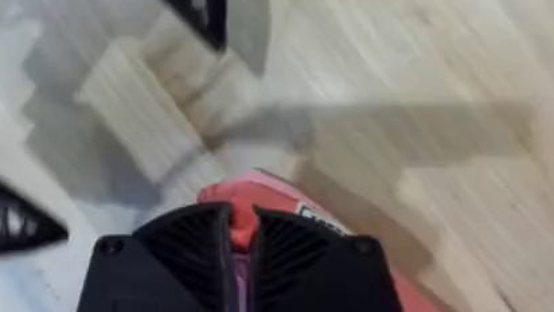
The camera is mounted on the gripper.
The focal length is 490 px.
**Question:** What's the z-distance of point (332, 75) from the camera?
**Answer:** 29.6cm.

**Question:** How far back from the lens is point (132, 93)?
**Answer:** 30.2cm.

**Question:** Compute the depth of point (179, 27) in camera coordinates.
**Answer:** 29.9cm.

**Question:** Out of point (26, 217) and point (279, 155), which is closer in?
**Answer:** Point (26, 217).

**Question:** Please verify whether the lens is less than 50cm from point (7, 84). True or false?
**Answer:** True.

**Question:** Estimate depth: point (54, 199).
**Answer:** 30.6cm.

